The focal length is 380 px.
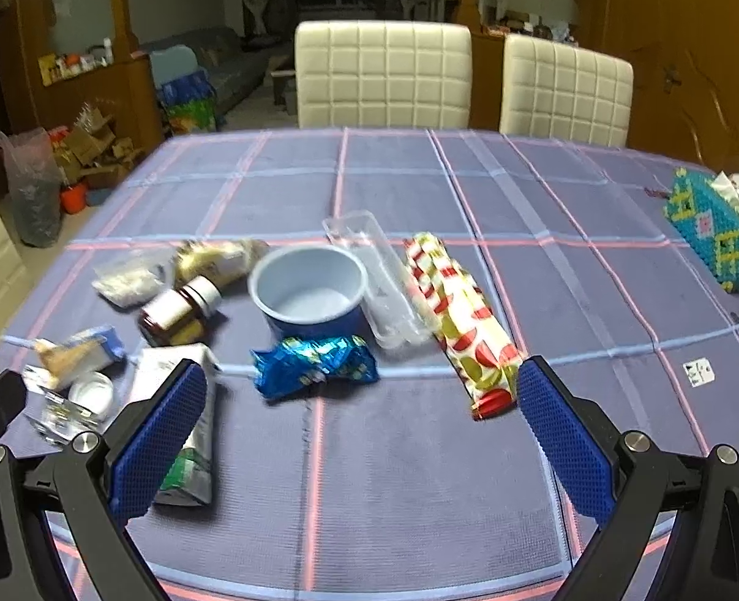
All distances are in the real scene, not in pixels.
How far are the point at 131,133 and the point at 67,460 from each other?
8.502ft

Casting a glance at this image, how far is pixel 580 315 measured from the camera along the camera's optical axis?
0.317 metres

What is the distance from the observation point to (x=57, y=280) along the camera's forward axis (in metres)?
0.336

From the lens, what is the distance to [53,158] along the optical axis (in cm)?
158.2

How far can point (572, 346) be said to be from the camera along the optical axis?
292 millimetres

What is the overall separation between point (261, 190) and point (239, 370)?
11.25 inches

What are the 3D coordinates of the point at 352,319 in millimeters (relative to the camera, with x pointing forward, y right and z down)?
(266, -12, 13)

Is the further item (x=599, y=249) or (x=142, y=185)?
(x=142, y=185)

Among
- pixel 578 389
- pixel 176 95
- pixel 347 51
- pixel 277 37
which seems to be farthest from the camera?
pixel 277 37

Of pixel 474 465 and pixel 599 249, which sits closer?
pixel 474 465

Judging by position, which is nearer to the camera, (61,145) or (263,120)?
(61,145)

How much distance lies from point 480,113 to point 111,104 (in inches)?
88.84

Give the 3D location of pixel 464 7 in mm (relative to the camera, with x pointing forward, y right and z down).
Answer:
(1536, 530, -1555)

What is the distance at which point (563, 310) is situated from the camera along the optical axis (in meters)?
0.322

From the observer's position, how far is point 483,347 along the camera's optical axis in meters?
0.257

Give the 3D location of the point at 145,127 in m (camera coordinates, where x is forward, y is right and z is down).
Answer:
(1.915, -1.439, -1.071)

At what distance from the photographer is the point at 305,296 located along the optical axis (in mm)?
316

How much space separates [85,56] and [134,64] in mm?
515

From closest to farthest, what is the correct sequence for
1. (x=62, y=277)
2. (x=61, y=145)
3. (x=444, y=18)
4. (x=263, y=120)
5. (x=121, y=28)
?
1. (x=62, y=277)
2. (x=121, y=28)
3. (x=61, y=145)
4. (x=263, y=120)
5. (x=444, y=18)

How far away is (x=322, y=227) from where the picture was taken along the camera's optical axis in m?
0.414

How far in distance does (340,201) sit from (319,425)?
0.963 feet

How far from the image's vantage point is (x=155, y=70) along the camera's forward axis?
6.699ft

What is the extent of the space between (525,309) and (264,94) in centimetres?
423.8
